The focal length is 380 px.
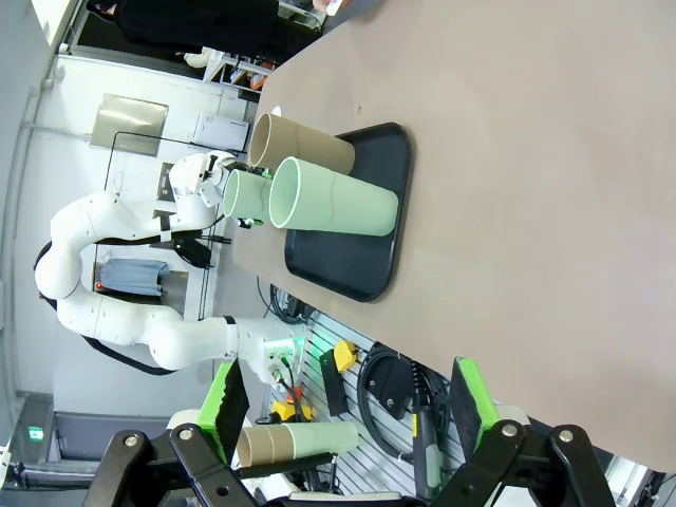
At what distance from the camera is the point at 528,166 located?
0.351 metres

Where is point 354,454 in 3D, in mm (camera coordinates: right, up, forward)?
(24, -424, 775)

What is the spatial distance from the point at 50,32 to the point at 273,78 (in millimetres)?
3687

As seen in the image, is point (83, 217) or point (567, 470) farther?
point (83, 217)

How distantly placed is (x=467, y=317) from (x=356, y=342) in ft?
1.453

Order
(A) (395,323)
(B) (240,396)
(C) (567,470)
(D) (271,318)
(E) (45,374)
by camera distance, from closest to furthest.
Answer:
(C) (567,470) < (B) (240,396) < (A) (395,323) < (D) (271,318) < (E) (45,374)

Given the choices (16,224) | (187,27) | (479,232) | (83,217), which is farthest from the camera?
(16,224)

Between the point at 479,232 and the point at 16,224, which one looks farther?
the point at 16,224

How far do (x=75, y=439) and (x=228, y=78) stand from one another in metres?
4.677

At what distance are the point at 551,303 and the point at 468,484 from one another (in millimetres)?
294

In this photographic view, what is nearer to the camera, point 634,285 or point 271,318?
point 634,285

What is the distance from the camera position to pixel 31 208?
120.96 inches

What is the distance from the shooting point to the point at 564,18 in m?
0.305

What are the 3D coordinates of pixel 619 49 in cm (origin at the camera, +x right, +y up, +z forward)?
(26.4, 20.5, 25.5)

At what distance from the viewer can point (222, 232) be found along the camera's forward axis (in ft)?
13.592

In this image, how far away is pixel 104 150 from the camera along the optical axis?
11.119 feet

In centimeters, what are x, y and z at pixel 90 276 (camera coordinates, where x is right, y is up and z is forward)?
(-273.3, -14.3, 351.5)

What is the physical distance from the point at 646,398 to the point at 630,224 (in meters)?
0.146

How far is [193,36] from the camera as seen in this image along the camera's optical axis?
1927 millimetres

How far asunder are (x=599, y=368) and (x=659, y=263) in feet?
0.337

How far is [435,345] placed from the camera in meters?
0.436

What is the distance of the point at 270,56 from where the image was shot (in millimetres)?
2264

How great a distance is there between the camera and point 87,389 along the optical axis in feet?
12.048
